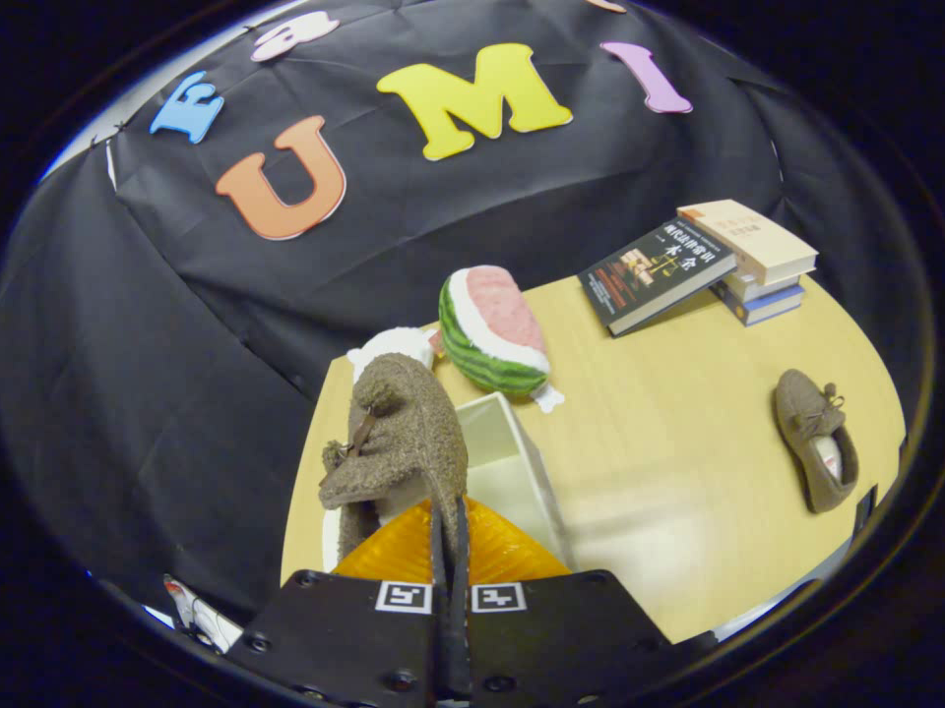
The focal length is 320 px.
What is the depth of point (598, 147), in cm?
51.2
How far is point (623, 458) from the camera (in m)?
0.345
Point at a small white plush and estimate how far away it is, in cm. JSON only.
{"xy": [403, 340], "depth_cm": 54.2}
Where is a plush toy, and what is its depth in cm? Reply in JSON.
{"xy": [490, 330], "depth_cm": 44.0}
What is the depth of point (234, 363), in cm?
74.8
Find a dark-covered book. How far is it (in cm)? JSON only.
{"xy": [674, 262], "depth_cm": 42.4}
